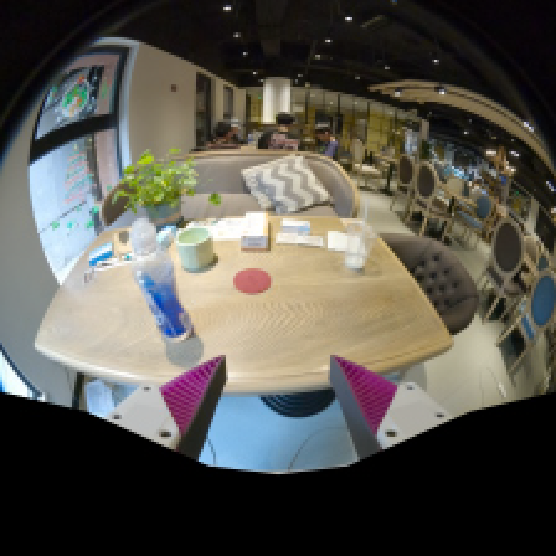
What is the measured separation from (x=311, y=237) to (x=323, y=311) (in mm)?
271

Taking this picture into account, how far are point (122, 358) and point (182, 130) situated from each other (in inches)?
130.22

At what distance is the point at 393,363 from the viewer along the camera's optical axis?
328 millimetres

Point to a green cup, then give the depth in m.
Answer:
(194, 246), 0.478 m

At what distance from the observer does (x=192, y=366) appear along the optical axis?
1.062 ft

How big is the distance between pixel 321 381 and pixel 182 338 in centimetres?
25.0

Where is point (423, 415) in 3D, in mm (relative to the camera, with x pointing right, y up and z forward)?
(62, -60, 62)

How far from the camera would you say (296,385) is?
31.1cm

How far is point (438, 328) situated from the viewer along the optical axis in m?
0.376

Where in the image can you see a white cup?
(356, 251)

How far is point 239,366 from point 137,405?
27.6 cm

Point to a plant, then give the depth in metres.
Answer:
(160,179), 0.540 metres

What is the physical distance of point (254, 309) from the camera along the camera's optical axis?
421mm

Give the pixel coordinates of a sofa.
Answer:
(227,179)

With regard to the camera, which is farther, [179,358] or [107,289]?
[107,289]

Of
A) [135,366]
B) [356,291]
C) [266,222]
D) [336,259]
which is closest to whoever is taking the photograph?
[135,366]

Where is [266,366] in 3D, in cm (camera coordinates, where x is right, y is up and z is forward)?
(-2.0, -14.6, 33.3)

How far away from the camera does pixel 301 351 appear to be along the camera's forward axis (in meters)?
0.355

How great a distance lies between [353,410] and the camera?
89mm

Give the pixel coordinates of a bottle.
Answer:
[165, 304]

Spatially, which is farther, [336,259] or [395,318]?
[336,259]

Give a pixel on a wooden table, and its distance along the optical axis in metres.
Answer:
(299, 323), 0.398 metres

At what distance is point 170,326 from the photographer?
321 mm
